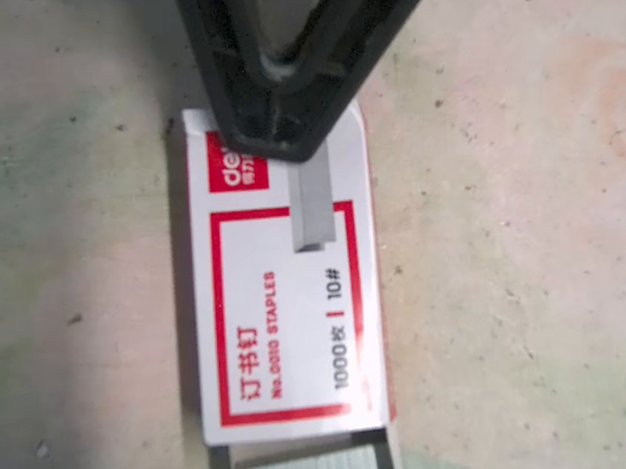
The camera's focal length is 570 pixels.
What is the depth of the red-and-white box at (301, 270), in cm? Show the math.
True span: about 3.0 cm
Edge pixels: (193, 278), (376, 266)
Span in pixels = sqrt((376 - 193)^2 + (278 - 266)^2) = 183 px
Distance = focal length * true span / span in pixels = 570 * 3.0 / 183 = 9.3 cm
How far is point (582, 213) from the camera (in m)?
0.11
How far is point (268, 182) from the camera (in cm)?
9.5
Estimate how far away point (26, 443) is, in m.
0.10
